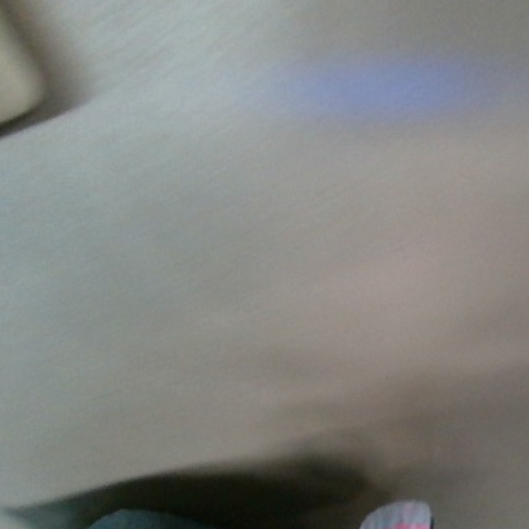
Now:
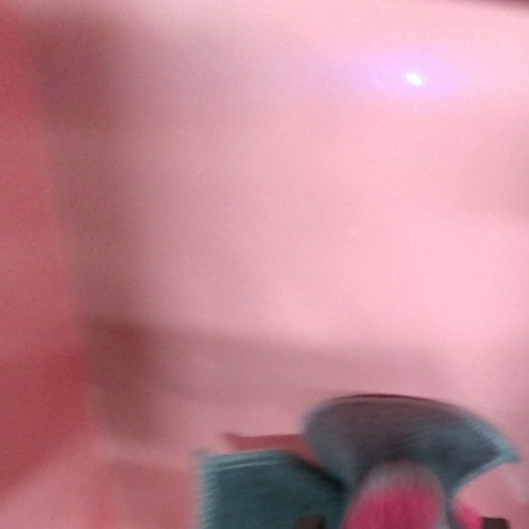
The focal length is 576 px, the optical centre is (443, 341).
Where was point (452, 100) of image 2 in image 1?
out of view
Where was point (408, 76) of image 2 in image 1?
out of view
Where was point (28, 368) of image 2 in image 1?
out of view
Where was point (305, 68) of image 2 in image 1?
out of view
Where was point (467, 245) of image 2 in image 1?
out of view
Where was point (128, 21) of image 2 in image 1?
out of view
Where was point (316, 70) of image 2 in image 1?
out of view
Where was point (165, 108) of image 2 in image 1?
out of view
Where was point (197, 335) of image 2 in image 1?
out of view
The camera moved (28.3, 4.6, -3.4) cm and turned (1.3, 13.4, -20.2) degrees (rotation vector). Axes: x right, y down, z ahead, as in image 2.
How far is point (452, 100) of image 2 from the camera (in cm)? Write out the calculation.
Match in image 1: out of view, so can't triangulate
Depth ≈ 17.0 cm
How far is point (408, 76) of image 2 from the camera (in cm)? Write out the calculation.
Match in image 1: out of view, so can't triangulate
Depth ≈ 16.7 cm
